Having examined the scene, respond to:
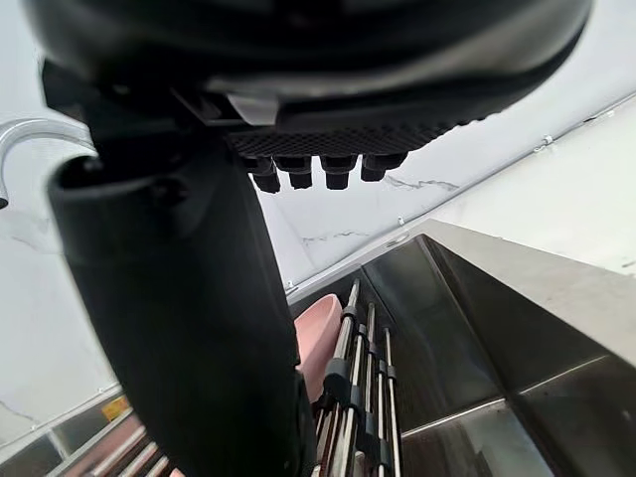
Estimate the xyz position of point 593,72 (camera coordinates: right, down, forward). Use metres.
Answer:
(0.349, -0.221, 0.379)

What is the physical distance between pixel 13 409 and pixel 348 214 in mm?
883

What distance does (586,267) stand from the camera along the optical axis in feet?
0.303

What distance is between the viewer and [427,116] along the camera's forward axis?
0.188ft

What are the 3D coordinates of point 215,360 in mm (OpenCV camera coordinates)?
(-20, 22, 55)

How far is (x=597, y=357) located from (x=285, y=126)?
0.086m

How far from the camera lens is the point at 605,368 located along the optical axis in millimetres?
65

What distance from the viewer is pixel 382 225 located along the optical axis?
1.523ft

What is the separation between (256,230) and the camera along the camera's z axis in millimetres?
63

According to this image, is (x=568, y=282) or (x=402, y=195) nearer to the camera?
(x=568, y=282)

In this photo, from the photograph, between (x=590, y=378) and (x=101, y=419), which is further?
(x=101, y=419)

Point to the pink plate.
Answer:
[320,333]

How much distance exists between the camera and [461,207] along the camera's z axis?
0.406 meters

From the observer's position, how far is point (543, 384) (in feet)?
0.442

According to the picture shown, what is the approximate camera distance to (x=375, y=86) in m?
0.050

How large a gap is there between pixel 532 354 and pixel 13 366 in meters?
0.951

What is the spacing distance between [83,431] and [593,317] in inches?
26.40
